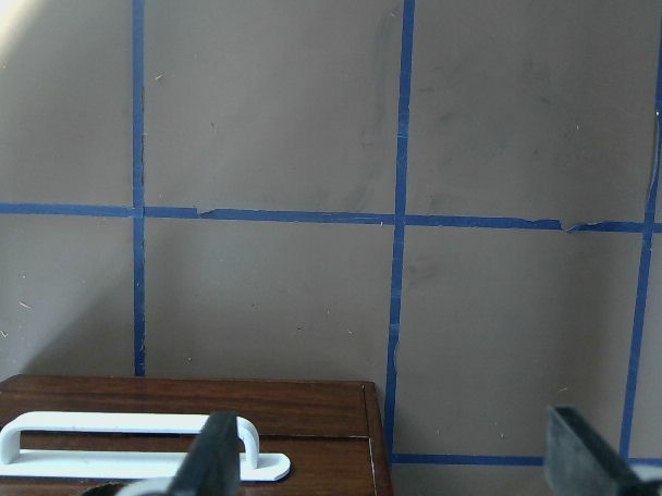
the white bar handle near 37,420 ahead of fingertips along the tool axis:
15.2 cm.
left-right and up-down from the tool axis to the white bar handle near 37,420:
Left 21.3 cm, down 7.6 cm.
